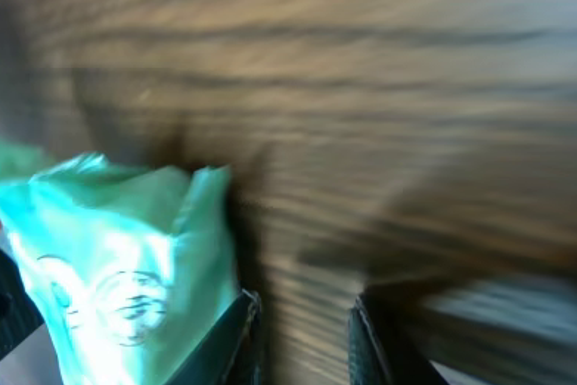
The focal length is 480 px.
Measured at the fingertips, my distance to the teal packet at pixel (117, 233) is 3.9 centimetres.
